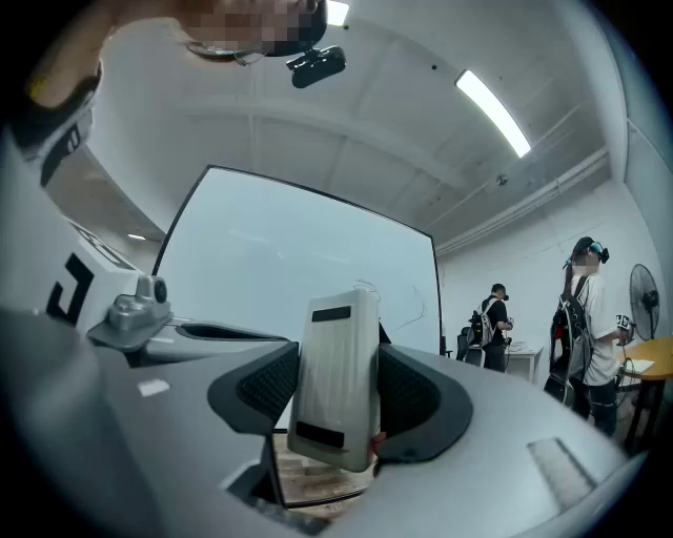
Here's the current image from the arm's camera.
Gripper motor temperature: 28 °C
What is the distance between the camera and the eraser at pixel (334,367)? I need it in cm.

Roughly 8.4 cm.

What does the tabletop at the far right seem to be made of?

It seems to be made of wood.

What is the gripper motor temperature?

The gripper motor temperature is 28 °C.

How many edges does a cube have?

A cube has 12 edges.

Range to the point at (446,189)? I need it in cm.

Roughly 271.9 cm.

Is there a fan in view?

Yes, there is a fan on the right side.

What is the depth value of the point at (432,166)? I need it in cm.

Roughly 230.1 cm.

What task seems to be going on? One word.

Erasing

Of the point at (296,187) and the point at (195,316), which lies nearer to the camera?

The point at (195,316).

